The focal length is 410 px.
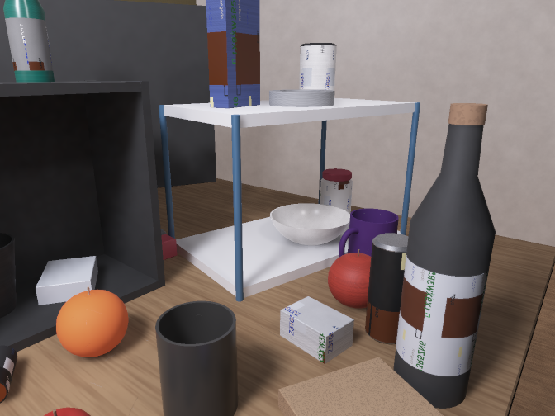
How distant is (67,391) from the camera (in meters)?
0.441

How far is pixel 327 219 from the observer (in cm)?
86.4

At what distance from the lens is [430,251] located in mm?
392

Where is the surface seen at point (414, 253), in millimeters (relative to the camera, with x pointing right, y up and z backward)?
(133, -45, -410)

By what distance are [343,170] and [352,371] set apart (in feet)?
1.696

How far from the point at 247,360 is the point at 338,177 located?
0.465 meters

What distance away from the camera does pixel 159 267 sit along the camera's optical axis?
2.144ft

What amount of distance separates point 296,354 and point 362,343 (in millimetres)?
89

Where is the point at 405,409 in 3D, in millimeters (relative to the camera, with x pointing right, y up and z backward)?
(122, -192, -400)

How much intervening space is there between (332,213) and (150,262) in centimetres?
38.4

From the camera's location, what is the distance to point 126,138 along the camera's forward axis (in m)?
0.617

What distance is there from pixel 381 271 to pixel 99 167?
48.6 centimetres

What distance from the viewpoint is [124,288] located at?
24.89 inches

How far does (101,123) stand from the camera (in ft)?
2.139

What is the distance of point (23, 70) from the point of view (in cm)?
54.6

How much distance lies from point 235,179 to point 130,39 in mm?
421

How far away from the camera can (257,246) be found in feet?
2.574

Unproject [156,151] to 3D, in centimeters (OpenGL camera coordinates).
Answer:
(-25.5, 11.9, -86.4)
